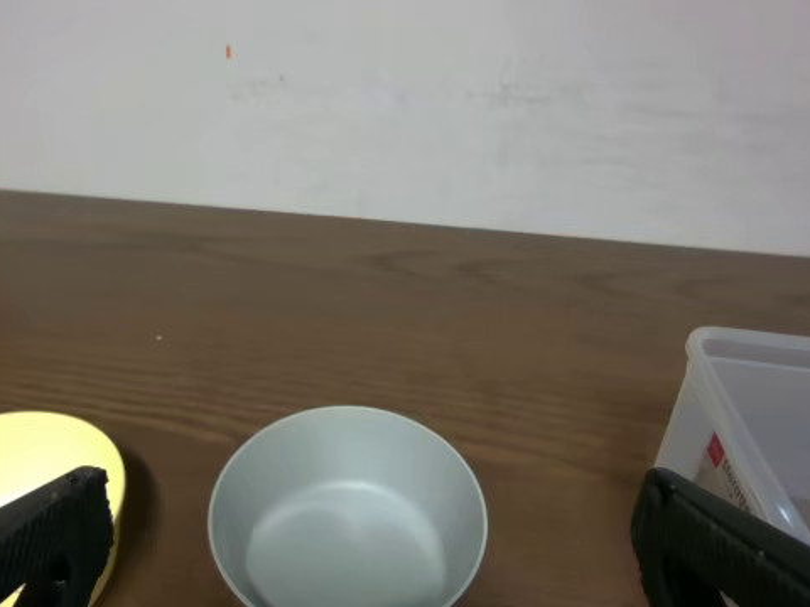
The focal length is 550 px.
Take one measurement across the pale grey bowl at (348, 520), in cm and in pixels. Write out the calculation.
Physical size ≈ 12.1 cm
Edge pixels: (210, 506), (485, 506)
Apparent size = 485 - 210 = 275 px
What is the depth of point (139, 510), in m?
0.283
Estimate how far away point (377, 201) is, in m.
0.599
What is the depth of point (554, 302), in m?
0.482
